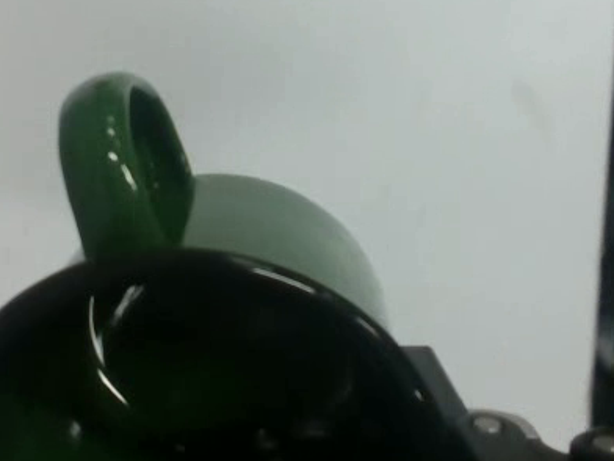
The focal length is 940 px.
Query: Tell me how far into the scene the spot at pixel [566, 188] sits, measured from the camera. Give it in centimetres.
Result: about 39.7 centimetres
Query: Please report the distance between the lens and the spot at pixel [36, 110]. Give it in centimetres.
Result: about 39.6 centimetres
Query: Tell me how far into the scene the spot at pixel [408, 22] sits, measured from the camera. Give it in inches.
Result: about 15.8 inches
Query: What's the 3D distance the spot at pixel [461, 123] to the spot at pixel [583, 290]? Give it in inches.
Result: about 3.3 inches
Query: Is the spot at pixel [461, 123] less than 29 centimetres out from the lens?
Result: no
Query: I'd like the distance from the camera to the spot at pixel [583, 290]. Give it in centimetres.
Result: about 39.5 centimetres
